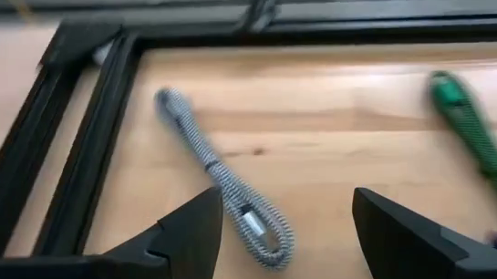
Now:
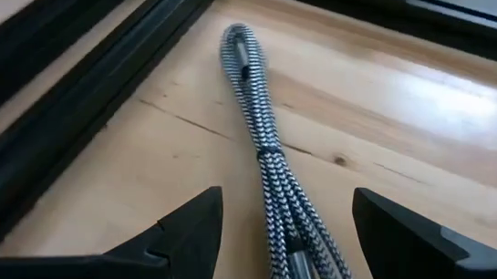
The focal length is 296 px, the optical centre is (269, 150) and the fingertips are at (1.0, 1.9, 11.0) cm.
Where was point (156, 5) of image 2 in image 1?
[100, 96]
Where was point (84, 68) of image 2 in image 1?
[74, 158]
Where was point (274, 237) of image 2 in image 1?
[230, 212]
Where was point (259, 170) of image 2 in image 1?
[210, 177]
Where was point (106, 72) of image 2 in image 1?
[88, 157]
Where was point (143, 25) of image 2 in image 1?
[97, 116]
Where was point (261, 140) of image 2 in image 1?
[205, 159]
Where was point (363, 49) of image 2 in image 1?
[256, 70]
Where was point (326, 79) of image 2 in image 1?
[236, 101]
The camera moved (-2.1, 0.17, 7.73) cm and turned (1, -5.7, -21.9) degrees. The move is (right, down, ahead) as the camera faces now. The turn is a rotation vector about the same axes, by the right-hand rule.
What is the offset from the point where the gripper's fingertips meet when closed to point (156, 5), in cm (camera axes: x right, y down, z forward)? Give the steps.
Match in image 1: (100, 96)
Lens distortion: small
With the camera's turn undone = (100, 96) rotated by (-1, 5.7, 21.9) degrees = (166, 53)
Disparity in y = 53 − 5 = 48 px
Pixels from centre = 53 − 150 = -97 px
Depth = (focal length × move down − pixels from centre × move ahead) ÷ disparity = (296 × 0.17 − (-97) × 7.73) ÷ 48 = (50.32 − (-749.81)) ÷ 48 = 800.13 ÷ 48 = 16.7 cm
Right of the camera = (x − centre x) × depth ÷ focal length = (156 − 269) × 16.7 ÷ 296 = -6.4 cm
Down from the camera = (y − centre y) × depth ÷ focal length = (5 − 150) × 16.7 ÷ 296 = -8.2 cm
Offset = (right, down, depth) − fingertips = (-6.4, -8.2, 16.7) − (1.0, 1.9, 11.0) = (-7.4, -10.1, 5.7) cm
Would the fingertips close on that exact spot? no
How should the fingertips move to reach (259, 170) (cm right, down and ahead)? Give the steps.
Match in image 1: (210, 177)
Lens distortion: small
With the camera's turn undone = (210, 177) rotated by (-1, 5.7, 21.9) degrees = (233, 164)
Disparity in x = 233 − 259 = -26 px
Pixels from centre = 233 − 269 = -36 px
Depth = (focal length × move right − pixels from centre × move ahead) ÷ disparity = (296 × (-2.1) − (-36) × 7.73) ÷ (-26) = (-621.6 − (-278.28)) ÷ (-26) = -343.32 ÷ (-26) = 13.2 cm
Right of the camera = (x − centre x) × depth ÷ focal length = (259 − 269) × 13.2 ÷ 296 = -0.4 cm
Down from the camera = (y − centre y) × depth ÷ focal length = (170 − 150) × 13.2 ÷ 296 = 0.9 cm
Offset = (right, down, depth) − fingertips = (-0.4, 0.9, 13.2) − (1.0, 1.9, 11.0) = (-1.4, -1.0, 2.2) cm
Would the fingertips close on that exact spot? no
